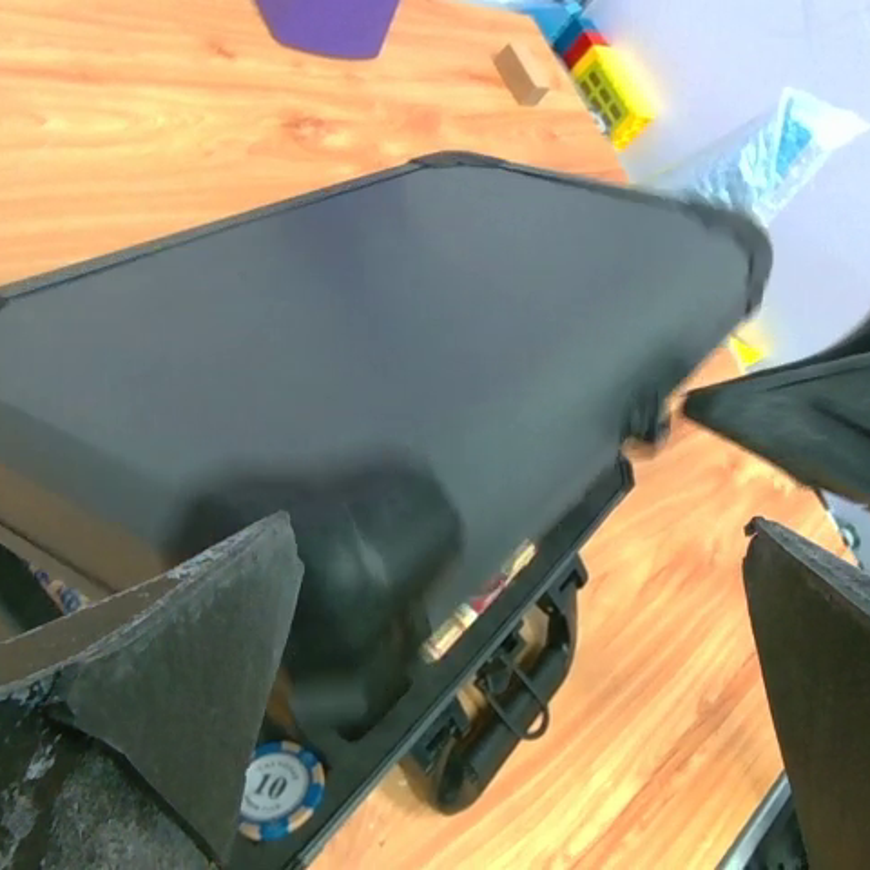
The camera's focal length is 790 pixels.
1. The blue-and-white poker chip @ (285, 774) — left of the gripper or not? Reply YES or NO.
YES
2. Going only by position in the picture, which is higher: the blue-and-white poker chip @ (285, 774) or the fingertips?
The fingertips are higher in the picture.
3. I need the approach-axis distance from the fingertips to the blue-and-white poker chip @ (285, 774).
Looks like 0.4 inches.
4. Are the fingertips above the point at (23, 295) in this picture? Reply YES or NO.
NO.
